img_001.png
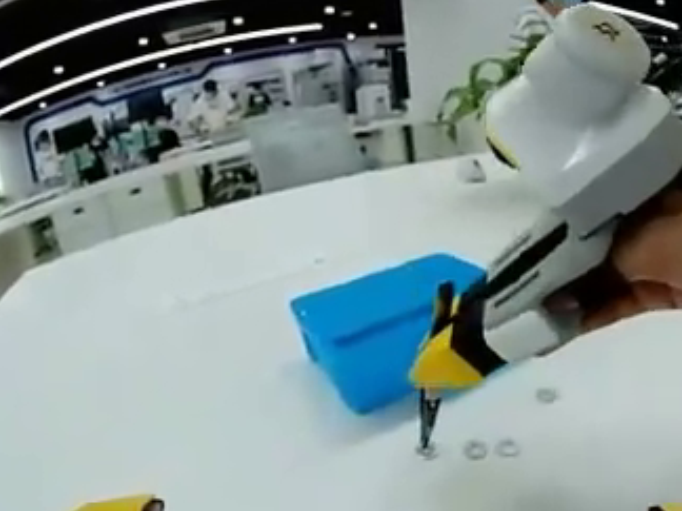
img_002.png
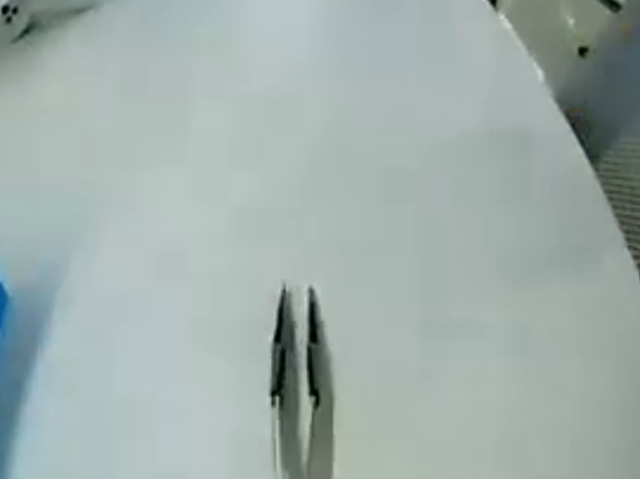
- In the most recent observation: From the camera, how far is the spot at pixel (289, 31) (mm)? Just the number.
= 357
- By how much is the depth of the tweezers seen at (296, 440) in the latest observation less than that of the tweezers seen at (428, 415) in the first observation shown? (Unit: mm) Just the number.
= 107
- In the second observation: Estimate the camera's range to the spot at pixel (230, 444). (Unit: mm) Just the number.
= 145
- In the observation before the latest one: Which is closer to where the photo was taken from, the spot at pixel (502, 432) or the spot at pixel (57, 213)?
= spot at pixel (502, 432)
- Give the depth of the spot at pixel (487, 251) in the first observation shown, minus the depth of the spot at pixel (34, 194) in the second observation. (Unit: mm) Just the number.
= 311
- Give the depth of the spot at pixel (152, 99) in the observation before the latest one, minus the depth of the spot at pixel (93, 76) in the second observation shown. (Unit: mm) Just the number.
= 4453
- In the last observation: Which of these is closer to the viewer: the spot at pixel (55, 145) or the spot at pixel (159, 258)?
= spot at pixel (159, 258)
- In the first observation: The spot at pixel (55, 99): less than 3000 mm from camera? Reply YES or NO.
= NO
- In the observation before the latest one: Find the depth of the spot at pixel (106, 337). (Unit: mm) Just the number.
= 510
